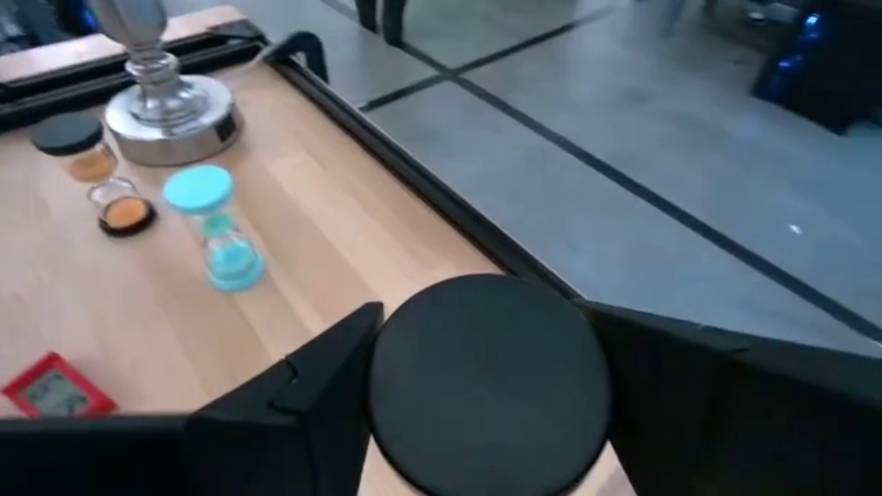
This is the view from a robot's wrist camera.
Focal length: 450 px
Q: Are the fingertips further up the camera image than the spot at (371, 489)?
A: Yes.
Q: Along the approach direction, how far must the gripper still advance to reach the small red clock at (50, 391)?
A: 14.7cm.
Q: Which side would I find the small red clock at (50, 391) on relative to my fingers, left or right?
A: Left.
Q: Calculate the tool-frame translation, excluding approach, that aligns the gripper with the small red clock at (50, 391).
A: Left: 27.0cm, down: 13.9cm.
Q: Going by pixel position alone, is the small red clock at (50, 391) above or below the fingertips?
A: Below.
